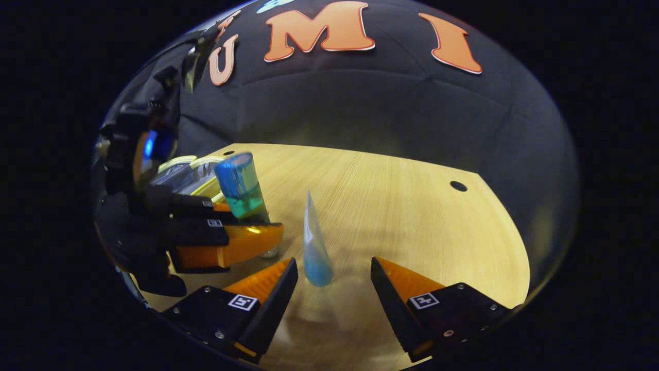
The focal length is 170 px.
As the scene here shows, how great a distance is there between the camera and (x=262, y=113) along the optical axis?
0.536m

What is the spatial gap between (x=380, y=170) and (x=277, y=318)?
425mm

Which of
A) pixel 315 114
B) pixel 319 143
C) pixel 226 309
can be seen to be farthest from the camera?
pixel 319 143

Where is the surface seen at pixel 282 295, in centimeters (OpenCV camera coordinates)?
(-3.3, 7.9, 10.5)

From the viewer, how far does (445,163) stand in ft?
1.477

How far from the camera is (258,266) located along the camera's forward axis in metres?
0.213

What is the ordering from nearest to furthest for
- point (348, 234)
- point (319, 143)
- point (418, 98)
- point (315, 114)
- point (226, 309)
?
point (226, 309) → point (348, 234) → point (418, 98) → point (315, 114) → point (319, 143)

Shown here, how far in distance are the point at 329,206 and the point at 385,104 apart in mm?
362

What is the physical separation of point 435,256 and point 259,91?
729mm

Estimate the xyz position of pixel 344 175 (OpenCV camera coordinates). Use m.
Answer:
(0.042, -0.073, 0.411)

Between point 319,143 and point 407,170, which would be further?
point 319,143

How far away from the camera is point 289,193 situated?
1.185 feet

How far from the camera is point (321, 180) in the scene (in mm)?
400

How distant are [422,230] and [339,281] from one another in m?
0.169

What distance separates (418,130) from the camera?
1.345 ft

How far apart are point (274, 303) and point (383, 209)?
264 millimetres

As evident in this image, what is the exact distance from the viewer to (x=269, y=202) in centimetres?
33.7

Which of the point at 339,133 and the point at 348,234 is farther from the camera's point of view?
the point at 339,133

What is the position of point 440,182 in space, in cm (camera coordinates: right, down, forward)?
(29.5, -5.8, 37.0)

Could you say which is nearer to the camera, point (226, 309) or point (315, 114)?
point (226, 309)

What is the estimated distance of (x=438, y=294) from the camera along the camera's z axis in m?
0.066

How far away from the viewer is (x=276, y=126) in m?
0.572

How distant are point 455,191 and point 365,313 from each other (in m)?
0.372
